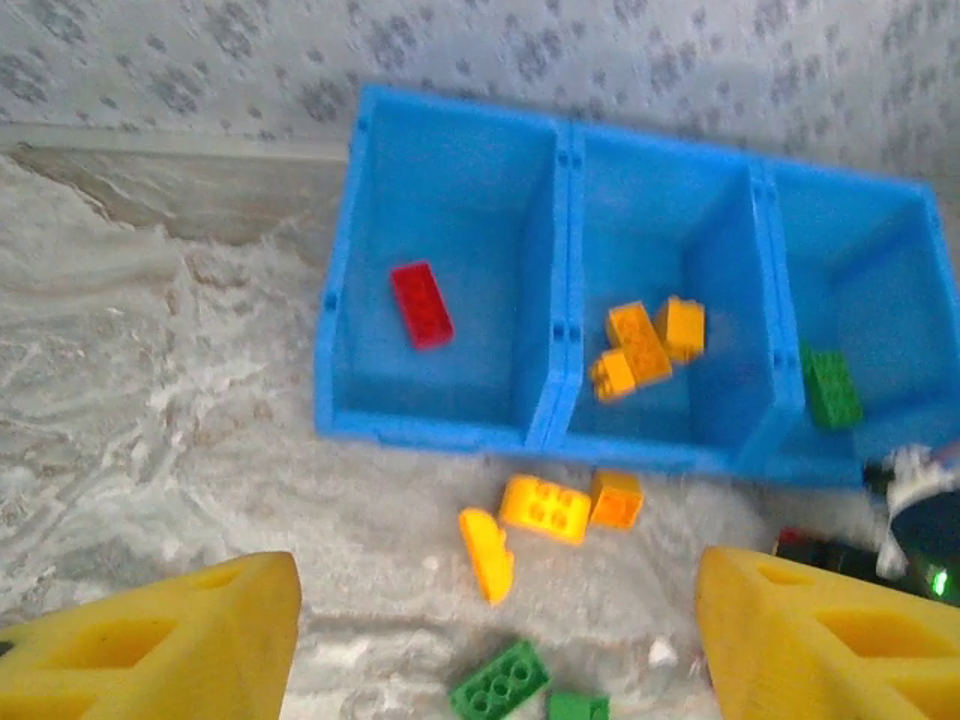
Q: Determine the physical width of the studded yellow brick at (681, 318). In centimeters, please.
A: 3.8 centimeters
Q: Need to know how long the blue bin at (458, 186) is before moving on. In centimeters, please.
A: 24.4 centimeters
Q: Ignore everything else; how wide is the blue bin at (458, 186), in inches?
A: 5.8 inches
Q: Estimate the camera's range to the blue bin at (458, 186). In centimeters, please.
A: 49.1 centimeters
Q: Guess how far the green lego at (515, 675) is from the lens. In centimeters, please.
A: 38.5 centimeters
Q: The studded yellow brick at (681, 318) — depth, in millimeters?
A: 482 millimeters
